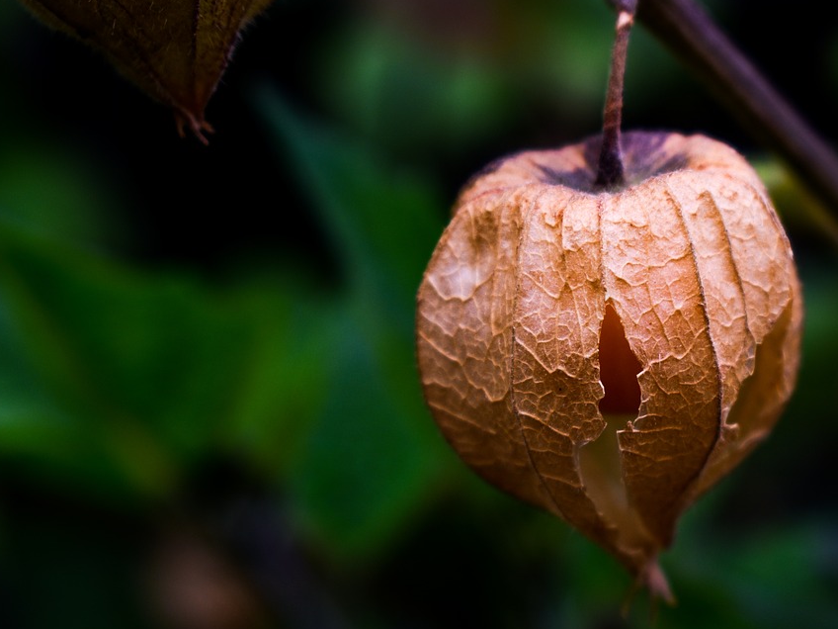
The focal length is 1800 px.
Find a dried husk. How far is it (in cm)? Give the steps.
Pixel: (664, 311)
Edge pixels: (562, 516), (664, 136)
Size in the image = √((664 - 562)² + (516 - 136)²) = 393 px
Real size ≈ 3.3 cm
Distance = focal length · real size / size in the image = 1800 · 3.3 / 393 = 15.1 cm
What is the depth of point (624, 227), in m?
0.15
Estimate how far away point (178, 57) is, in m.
0.14
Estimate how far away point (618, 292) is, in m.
0.15
